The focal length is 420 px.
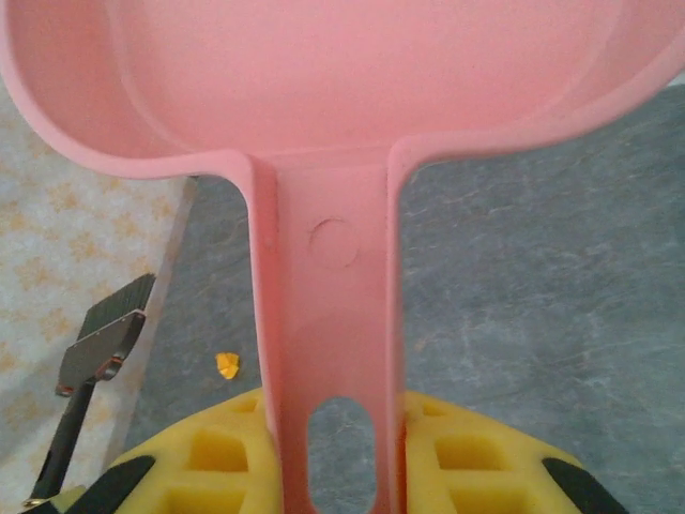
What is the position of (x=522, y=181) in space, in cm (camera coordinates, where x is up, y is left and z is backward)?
(9.9, -24.2, -57.4)

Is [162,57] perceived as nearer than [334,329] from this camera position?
No

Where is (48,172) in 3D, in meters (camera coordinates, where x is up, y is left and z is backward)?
(0.139, 0.516, -0.716)

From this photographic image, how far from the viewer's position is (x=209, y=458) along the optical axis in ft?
0.232

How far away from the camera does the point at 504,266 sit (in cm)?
54.5

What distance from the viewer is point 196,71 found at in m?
0.110

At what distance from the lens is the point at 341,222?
7.9 cm

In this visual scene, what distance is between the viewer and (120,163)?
0.077 meters

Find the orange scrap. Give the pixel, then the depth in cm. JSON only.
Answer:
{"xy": [227, 365], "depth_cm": 68.2}

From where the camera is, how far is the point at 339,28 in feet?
0.349

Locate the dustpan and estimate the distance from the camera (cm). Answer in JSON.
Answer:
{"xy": [322, 96], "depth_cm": 10.8}

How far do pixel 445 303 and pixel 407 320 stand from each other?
5.8 centimetres

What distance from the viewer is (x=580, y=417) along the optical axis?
44.9 cm

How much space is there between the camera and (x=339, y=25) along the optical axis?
106mm

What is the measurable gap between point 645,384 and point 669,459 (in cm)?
7.0

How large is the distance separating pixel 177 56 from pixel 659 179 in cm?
56.9

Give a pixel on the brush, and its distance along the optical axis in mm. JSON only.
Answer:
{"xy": [102, 343], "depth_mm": 454}

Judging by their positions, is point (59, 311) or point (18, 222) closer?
point (18, 222)

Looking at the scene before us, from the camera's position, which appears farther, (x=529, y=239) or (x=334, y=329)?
(x=529, y=239)

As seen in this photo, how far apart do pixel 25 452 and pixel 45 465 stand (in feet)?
1.245
